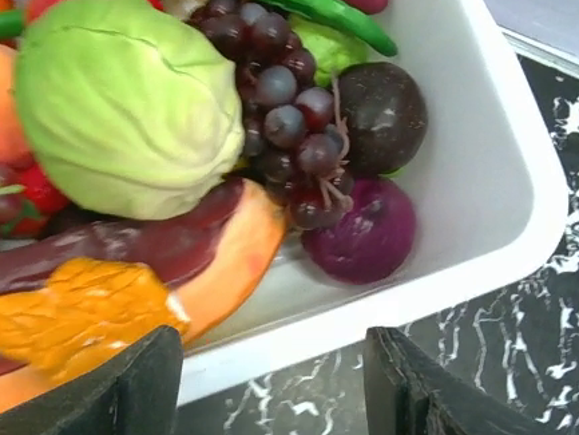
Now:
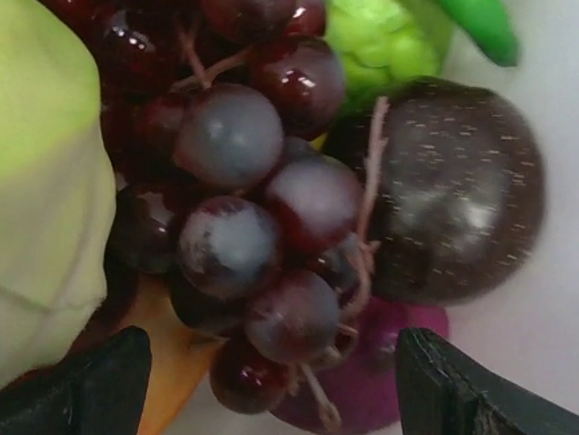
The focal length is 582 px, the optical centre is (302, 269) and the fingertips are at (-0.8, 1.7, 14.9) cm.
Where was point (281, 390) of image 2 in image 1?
[322, 211]
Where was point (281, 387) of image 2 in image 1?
[322, 208]
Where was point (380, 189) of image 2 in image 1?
[344, 106]
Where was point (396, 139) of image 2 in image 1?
[345, 86]
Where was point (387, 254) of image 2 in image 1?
[354, 138]
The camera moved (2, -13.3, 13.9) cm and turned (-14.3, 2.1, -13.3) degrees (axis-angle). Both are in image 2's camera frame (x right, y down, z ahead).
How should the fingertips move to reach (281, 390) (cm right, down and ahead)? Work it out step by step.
Same point in image 1: (322, 211)
Lens distortion: small
With the camera's turn undone = (322, 211) rotated by (14.3, -2.1, 13.3) degrees = (332, 63)
Parallax in y = 63 - 390 = -327 px
Pixels from centre = 63 - 269 = -206 px
Depth = (focal length * move down - pixels from centre * move ahead) / parallax = (582 * (-13.3) - (-206) * 13.9) / (-327) = (-7740.6 - (-2863.4)) / (-327) = -4877.2 / (-327) = 14.9 cm
Right of the camera = (x - centre x) * depth / focal length = (281 - 302) * 14.9 / 582 = -0.5 cm
Down from the camera = (y - centre y) * depth / focal length = (390 - 269) * 14.9 / 582 = 3.1 cm
Offset = (right, down, depth) - fingertips = (-0.5, 3.1, 14.9) - (-0.8, 1.7, 14.9) = (0.3, 1.4, 0.0) cm
Between the fingers? yes
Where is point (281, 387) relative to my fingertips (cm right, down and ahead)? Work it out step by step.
Same point in image 1: (322, 208)
Lens distortion: small
With the camera's turn undone = (322, 208) rotated by (14.3, -2.1, 13.3) degrees = (333, 60)
Parallax in y = 60 - 387 = -327 px
Pixels from centre = 60 - 269 = -209 px
Depth = (focal length * move down - pixels from centre * move ahead) / parallax = (582 * (-13.3) - (-209) * 13.9) / (-327) = (-7740.6 - (-2905.1)) / (-327) = -4835.5 / (-327) = 14.8 cm
Right of the camera = (x - centre x) * depth / focal length = (281 - 302) * 14.8 / 582 = -0.5 cm
Down from the camera = (y - centre y) * depth / focal length = (387 - 269) * 14.8 / 582 = 3.0 cm
Offset = (right, down, depth) - fingertips = (-0.5, 3.0, 14.8) - (-0.8, 1.7, 14.9) = (0.3, 1.3, -0.1) cm
Between the fingers? yes
